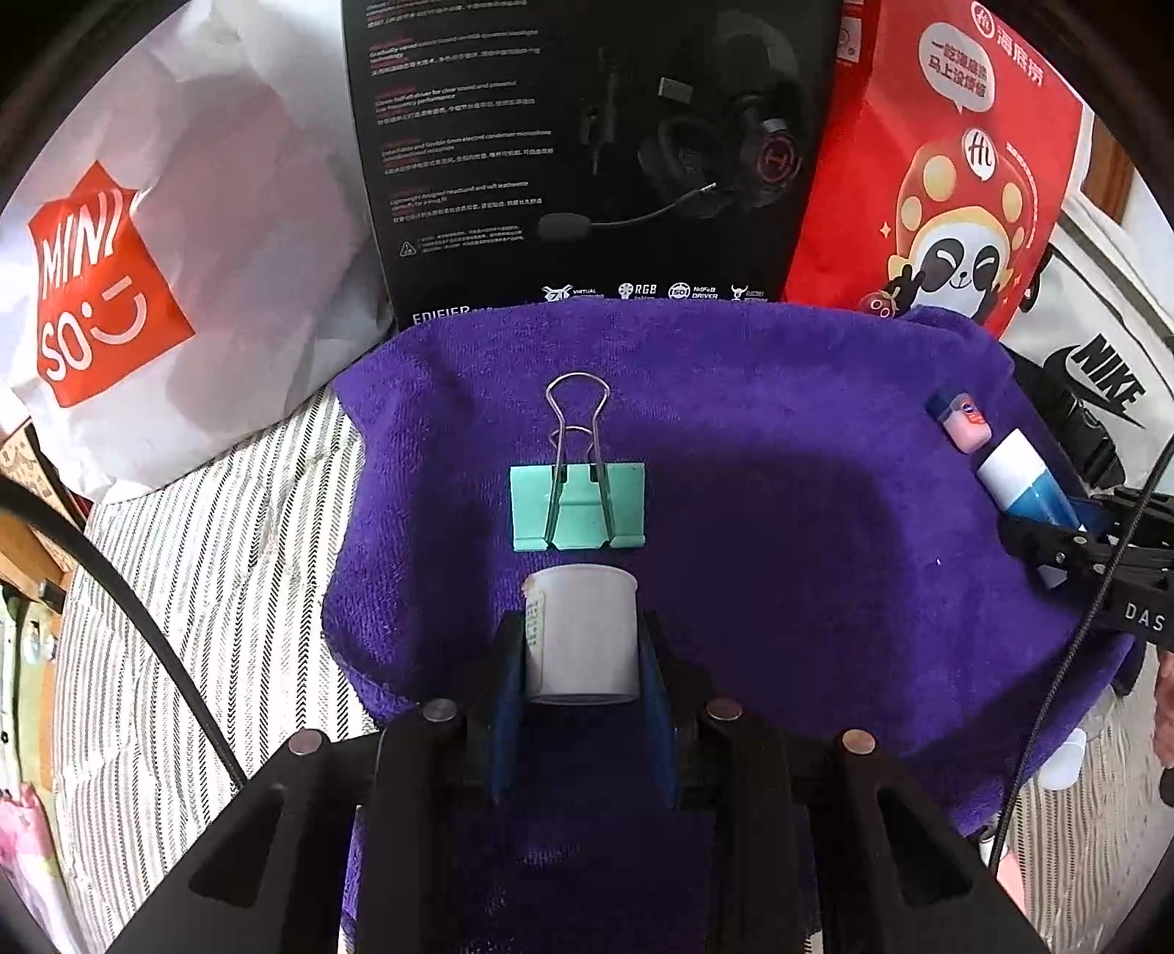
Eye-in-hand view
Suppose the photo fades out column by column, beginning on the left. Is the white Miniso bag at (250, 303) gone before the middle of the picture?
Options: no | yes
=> yes
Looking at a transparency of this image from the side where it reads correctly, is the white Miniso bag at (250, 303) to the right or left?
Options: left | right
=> left
